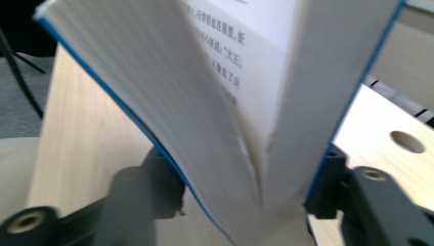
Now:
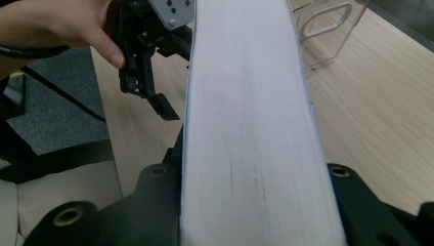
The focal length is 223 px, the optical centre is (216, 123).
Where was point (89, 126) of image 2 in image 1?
hidden
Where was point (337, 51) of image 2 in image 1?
hidden
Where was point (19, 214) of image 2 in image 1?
out of view
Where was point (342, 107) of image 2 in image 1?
hidden
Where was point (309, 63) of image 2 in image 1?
hidden
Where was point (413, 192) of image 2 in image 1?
hidden
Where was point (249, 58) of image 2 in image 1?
out of view
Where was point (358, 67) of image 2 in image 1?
hidden
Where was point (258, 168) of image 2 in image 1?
out of view
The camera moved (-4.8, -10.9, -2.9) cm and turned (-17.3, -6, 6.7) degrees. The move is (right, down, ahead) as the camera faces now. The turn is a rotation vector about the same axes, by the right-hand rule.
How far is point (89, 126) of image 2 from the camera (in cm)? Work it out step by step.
Match in image 1: hidden, so can't triangulate
Depth ≈ 115.0 cm
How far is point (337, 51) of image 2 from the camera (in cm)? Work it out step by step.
Match in image 1: hidden, so can't triangulate
Depth ≈ 42.8 cm
